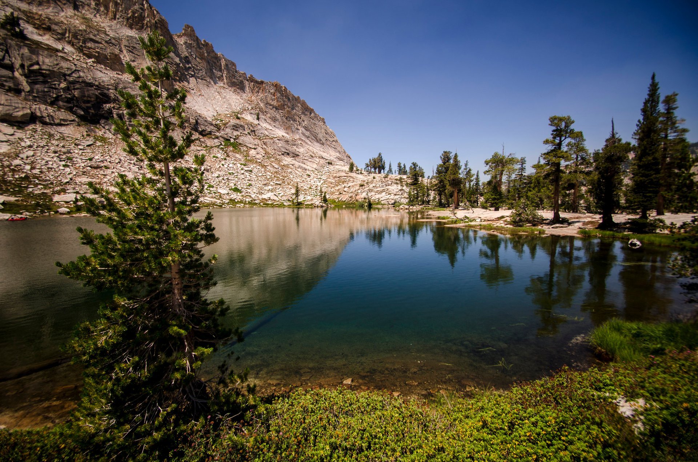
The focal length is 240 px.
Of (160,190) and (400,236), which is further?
(400,236)

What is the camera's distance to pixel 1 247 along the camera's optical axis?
3753 centimetres

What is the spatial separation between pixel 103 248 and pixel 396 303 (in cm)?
1920

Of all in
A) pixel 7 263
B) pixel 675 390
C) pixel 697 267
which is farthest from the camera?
pixel 7 263

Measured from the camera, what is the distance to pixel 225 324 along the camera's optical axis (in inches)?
717

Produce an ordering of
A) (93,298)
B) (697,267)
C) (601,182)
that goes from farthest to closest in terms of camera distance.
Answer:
1. (601,182)
2. (93,298)
3. (697,267)

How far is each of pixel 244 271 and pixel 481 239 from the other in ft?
142

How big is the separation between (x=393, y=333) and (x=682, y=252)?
584 inches

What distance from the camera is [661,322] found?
15.3m

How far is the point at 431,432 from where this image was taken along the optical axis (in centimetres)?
780

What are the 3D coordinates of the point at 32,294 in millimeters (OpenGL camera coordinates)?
(-29774, -5928, -22828)

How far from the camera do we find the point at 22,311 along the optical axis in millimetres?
19484

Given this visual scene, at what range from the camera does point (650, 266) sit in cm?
2692

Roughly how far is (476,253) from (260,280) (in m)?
31.9

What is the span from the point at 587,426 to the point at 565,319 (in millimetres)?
13473

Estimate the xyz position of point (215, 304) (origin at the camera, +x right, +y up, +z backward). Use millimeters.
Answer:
(-5775, -3198, -10500)

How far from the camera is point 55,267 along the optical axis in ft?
101

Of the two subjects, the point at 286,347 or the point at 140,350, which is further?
the point at 286,347

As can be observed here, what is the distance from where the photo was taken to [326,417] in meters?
8.65

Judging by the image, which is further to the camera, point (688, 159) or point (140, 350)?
point (688, 159)

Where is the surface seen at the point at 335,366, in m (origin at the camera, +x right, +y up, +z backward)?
(-0.75, -7.46, -13.35)

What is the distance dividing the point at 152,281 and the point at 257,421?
628cm

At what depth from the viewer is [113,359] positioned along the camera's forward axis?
772cm
